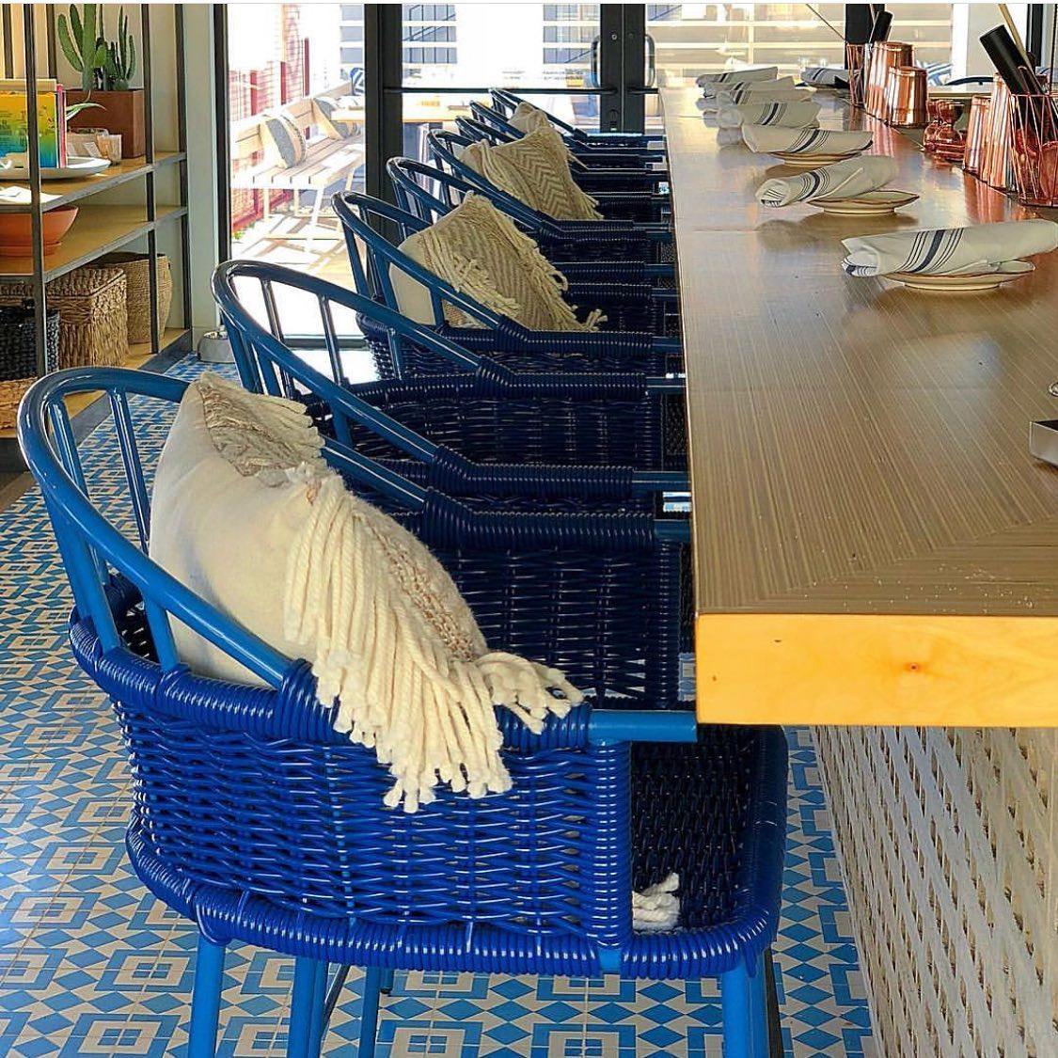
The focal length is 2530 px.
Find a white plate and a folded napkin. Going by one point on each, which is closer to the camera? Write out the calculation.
White plate: at (965, 278), depth ≈ 359.2 cm
Folded napkin: at (829, 181), depth ≈ 428.5 cm
Comparison: 359.2 < 428.5
Answer: white plate
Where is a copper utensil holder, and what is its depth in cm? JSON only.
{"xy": [999, 141], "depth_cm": 445.3}
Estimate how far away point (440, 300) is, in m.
4.69
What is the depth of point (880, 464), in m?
2.81
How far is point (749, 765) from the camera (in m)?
3.41
